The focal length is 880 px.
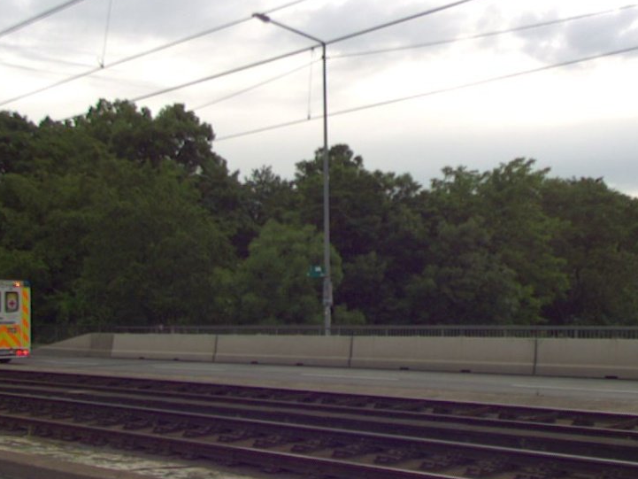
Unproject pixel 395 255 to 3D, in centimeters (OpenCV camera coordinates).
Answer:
(381, 77, 4347)

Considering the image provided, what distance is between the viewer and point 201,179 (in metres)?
63.8

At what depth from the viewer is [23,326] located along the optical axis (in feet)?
90.5

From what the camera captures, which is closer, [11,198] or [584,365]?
[584,365]

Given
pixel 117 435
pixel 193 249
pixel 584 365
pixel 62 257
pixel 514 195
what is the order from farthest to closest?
pixel 514 195 → pixel 62 257 → pixel 193 249 → pixel 584 365 → pixel 117 435

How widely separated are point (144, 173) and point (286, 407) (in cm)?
4842

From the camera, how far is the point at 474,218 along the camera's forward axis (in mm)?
48472

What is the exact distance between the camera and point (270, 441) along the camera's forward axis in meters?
10.3

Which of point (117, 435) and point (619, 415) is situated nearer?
point (117, 435)

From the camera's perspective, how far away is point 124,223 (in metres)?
37.9

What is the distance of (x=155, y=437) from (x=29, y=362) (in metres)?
17.9

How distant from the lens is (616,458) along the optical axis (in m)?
8.87

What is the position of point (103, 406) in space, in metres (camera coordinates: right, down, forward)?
(-3.71, 2.79, 15.08)

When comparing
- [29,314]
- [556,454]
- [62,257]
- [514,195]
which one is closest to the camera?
[556,454]

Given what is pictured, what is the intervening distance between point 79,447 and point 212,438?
1.64m

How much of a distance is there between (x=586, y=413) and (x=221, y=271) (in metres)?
28.5

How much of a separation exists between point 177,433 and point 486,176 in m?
39.7

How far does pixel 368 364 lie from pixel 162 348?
9.69 metres

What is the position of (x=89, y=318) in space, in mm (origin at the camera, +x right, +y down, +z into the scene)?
(-11699, 3949, 45103)

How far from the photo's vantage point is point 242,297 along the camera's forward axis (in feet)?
125

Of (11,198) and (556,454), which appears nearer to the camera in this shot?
(556,454)

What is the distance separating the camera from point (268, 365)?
27.9 metres

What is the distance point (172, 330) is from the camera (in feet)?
118
